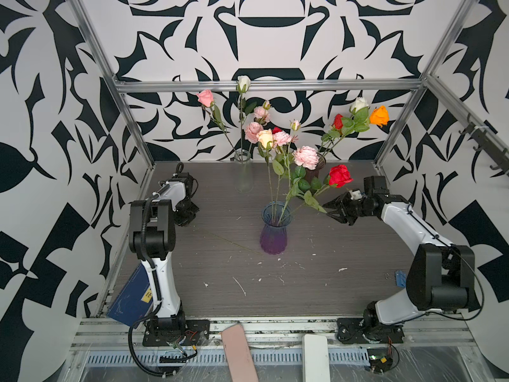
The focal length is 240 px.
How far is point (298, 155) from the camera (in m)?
0.698
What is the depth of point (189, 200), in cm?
86.4
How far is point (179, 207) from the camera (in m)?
0.860
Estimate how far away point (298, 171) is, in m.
0.725
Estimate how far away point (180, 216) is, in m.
0.910
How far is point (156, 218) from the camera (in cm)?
57.0
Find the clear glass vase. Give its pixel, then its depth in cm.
(243, 168), 104.7 cm
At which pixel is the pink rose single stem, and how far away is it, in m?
(214, 112), 0.891 m
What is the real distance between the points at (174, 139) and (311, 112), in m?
0.668
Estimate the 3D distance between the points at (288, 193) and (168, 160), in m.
0.768
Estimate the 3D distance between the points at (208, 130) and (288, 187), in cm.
56.6
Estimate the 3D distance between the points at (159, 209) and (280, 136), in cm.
39.7
